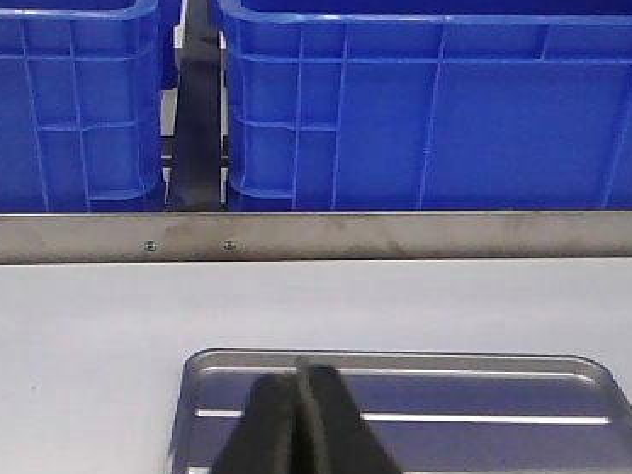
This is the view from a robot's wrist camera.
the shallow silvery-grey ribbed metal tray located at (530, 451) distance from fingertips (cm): 33
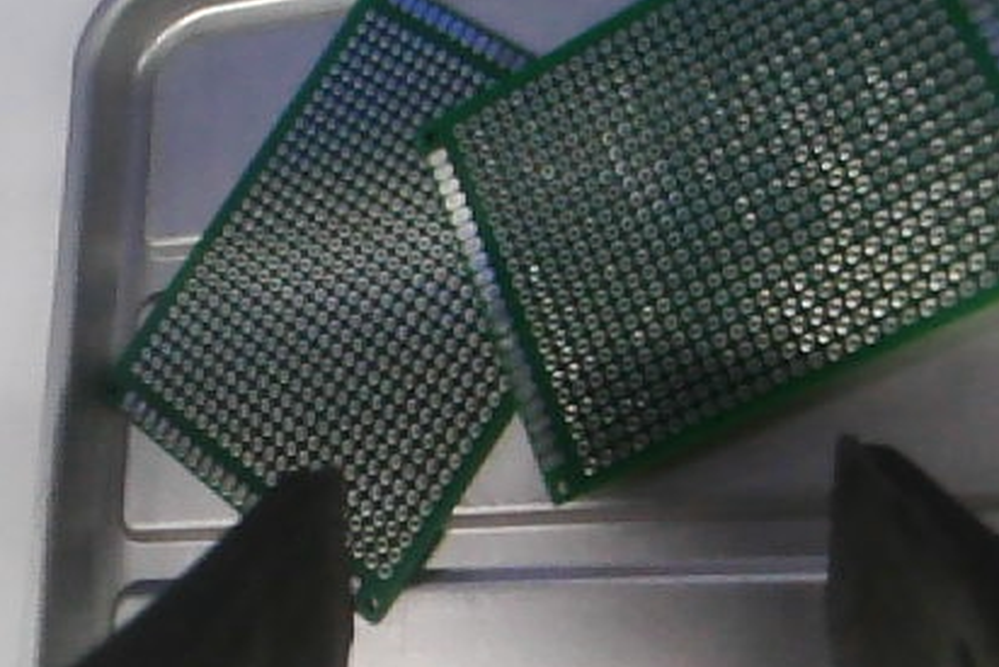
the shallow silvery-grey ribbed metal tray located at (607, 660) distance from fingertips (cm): 5
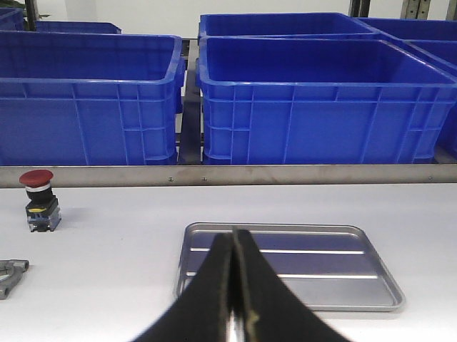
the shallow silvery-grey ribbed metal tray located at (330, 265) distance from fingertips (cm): 33
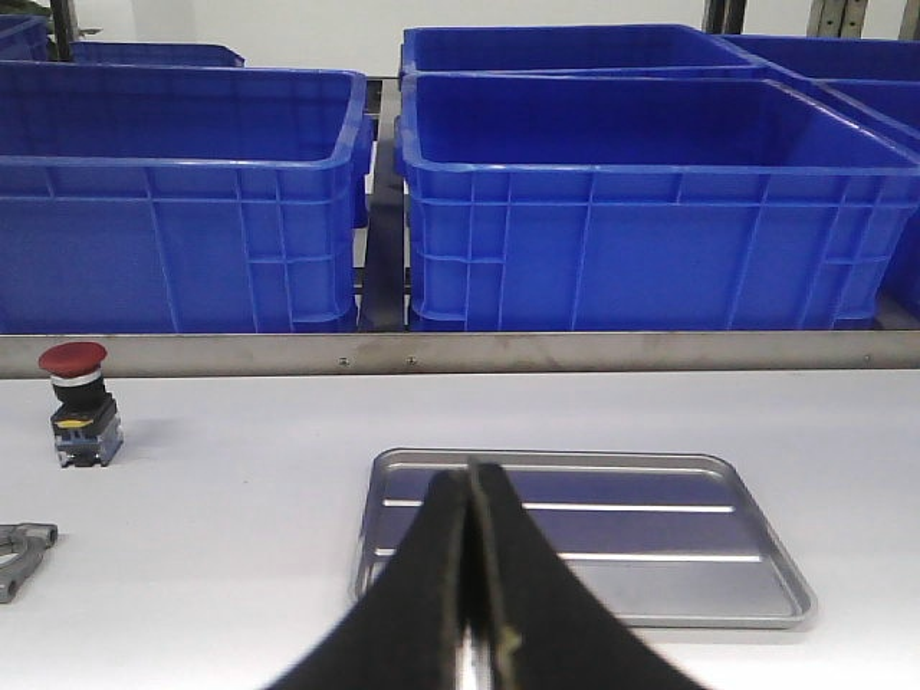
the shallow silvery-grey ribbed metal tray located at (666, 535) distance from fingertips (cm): 33
